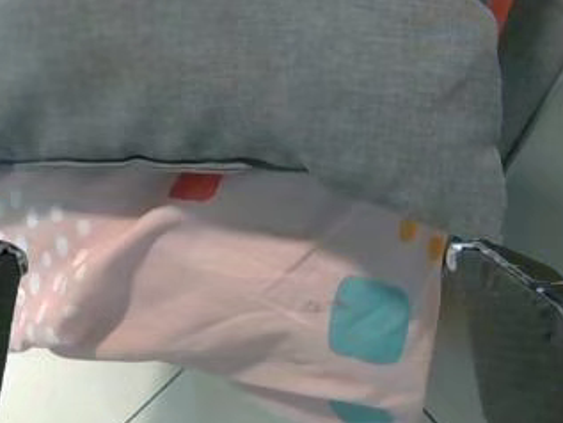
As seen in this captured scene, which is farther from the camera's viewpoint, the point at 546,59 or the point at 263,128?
the point at 546,59

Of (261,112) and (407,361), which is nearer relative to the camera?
(261,112)

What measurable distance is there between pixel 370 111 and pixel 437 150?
3.1 cm

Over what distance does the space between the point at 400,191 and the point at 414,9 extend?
0.076 metres

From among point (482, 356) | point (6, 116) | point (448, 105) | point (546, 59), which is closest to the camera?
point (482, 356)

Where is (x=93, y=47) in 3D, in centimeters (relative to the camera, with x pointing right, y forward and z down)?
(-9.6, 35.6, -8.5)

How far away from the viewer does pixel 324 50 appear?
1.011 feet

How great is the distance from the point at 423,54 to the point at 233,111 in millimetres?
84

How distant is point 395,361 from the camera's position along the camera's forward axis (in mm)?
435

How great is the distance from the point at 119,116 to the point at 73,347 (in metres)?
0.192

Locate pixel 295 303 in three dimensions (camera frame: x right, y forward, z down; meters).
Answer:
(0.008, 0.429, 0.052)

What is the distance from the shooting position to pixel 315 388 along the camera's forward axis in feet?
1.432

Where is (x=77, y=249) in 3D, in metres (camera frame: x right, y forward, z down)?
(-0.130, 0.449, 0.023)

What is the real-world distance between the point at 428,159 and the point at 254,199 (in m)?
0.140

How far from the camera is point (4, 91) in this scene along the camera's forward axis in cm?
38.3

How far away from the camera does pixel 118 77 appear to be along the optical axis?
0.349 metres

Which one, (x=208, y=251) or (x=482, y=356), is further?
(x=208, y=251)

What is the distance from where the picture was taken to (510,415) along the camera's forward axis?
0.325 ft

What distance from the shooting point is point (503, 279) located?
101 mm

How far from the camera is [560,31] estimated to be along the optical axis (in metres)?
0.502

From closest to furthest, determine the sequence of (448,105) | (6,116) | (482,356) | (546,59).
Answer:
1. (482,356)
2. (448,105)
3. (6,116)
4. (546,59)

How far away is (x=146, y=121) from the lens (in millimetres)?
344

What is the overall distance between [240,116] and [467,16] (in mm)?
104
